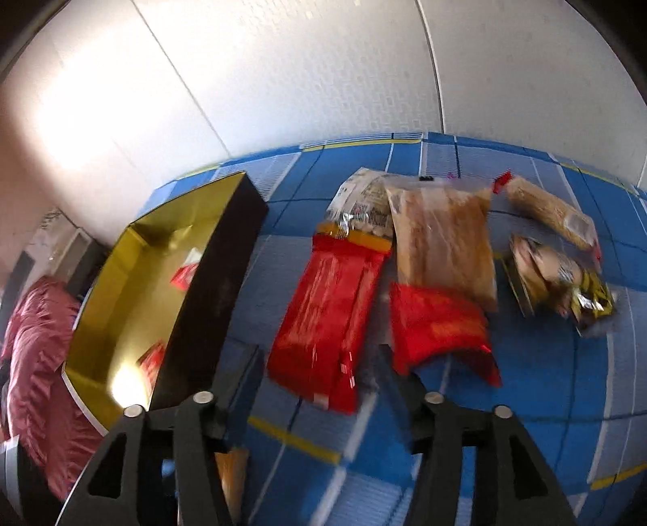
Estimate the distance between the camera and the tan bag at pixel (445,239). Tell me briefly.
12.1cm from the camera.
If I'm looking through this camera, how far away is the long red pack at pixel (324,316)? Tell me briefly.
14.7cm, roughly.
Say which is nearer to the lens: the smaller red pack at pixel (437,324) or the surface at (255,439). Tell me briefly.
The smaller red pack at pixel (437,324), it seems.
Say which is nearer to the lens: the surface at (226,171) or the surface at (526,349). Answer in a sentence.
The surface at (526,349) is nearer the lens.
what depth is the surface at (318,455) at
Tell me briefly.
Depth: 11.4cm.
